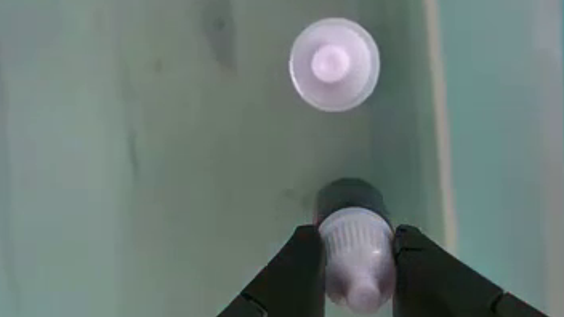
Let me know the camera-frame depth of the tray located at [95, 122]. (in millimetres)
About 144 millimetres from the camera.
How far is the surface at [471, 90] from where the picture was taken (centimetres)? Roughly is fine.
The depth is 13 centimetres.
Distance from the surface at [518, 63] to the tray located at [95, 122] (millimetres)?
Roughly 112 millimetres in a straight line.
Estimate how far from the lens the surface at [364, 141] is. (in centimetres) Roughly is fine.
The camera is 13 centimetres from the surface at [364, 141].
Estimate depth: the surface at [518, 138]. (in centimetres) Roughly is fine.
Maybe 13 centimetres.
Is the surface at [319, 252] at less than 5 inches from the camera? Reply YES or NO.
YES.
